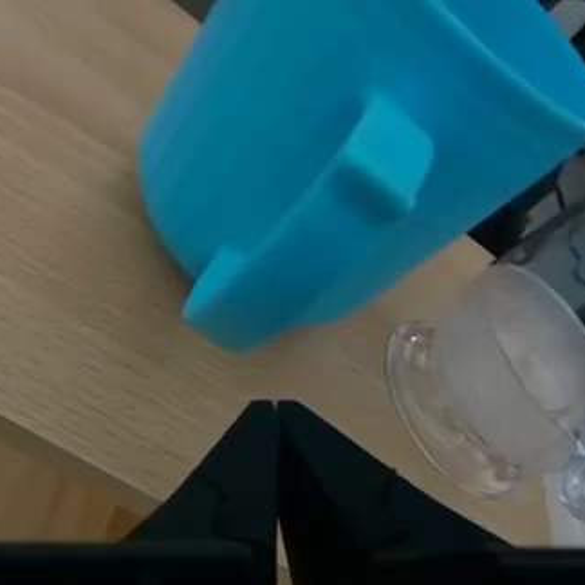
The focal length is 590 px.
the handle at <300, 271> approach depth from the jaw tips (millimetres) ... 15
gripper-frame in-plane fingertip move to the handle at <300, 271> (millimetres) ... right 4 / up 27
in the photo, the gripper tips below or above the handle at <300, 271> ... below
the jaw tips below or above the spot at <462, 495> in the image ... above
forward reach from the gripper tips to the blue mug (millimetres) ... 15
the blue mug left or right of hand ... right
